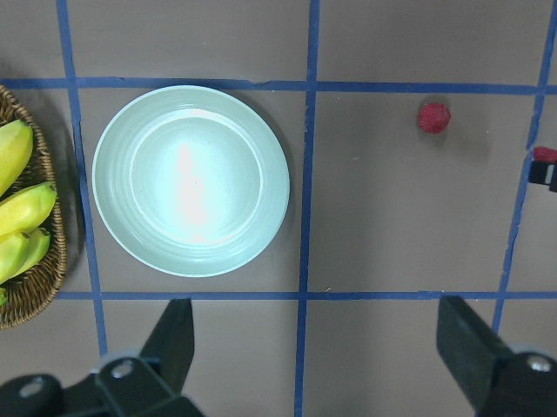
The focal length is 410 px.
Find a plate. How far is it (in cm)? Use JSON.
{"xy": [192, 182], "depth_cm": 42.5}
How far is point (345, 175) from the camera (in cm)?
43.6
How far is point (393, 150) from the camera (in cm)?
42.9
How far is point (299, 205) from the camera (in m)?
0.444
